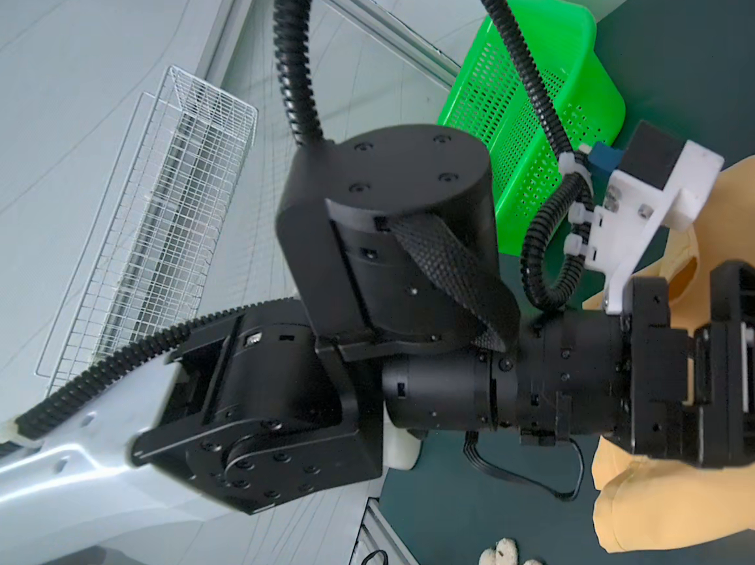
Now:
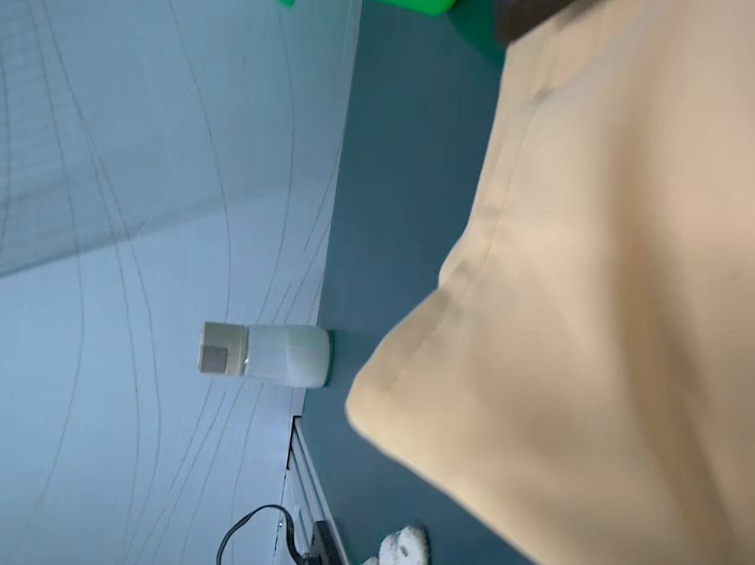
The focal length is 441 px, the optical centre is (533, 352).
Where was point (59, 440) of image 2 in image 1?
hidden
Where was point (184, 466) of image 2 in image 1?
[287, 531]
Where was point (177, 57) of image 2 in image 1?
hidden
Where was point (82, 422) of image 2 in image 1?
hidden
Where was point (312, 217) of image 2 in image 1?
hidden
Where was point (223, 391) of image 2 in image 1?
hidden
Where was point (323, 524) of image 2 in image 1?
out of view
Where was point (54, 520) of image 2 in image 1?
out of view
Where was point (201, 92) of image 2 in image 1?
hidden
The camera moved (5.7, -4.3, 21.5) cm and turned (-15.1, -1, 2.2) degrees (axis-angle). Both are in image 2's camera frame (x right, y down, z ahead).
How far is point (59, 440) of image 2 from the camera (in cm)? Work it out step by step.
Same point in image 1: hidden, so can't triangulate
Estimated depth ≈ 47.8 cm
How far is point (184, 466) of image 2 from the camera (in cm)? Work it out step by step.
Same point in image 1: (287, 531)
Lens distortion: small, but non-square pixels can throw off triangulation
Estimated depth ≈ 54.7 cm
